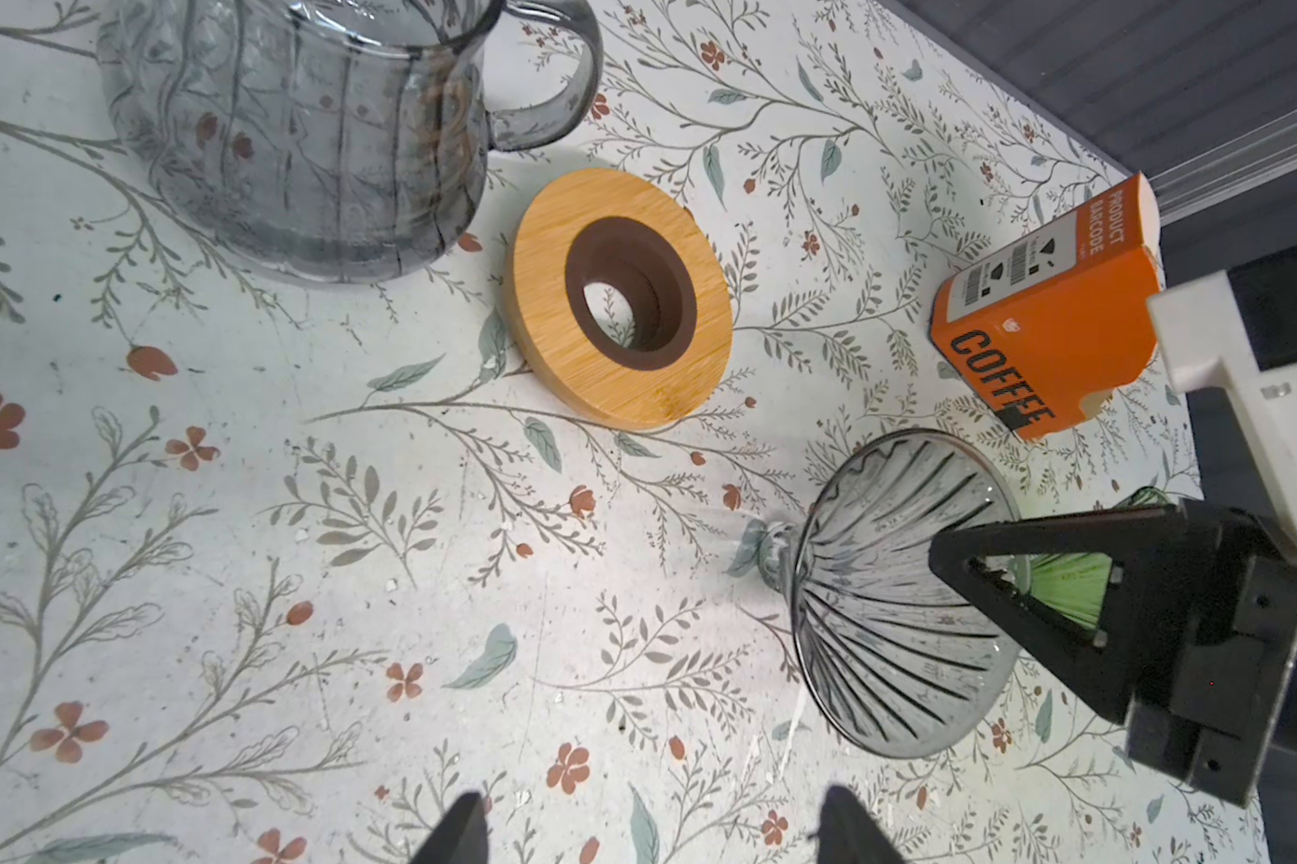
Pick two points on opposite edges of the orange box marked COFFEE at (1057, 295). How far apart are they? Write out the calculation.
Actual span ≈ 10.0 cm
Opposite edges: (1025, 235), (1110, 391)
Span in pixels = √((1110 - 1025)² + (391 - 235)²) = 178 px
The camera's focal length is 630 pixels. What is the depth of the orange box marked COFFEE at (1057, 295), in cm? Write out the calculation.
Depth = focal length × actual span / span in pixels = 630 × 10.0 / 178 = 35.4 cm
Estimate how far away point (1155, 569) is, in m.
0.200
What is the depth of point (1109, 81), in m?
0.570
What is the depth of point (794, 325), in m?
0.337
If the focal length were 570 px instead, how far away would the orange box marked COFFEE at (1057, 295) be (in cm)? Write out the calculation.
Depth = focal length × actual span / span in pixels = 570 × 10.0 / 178 = 32.0 cm
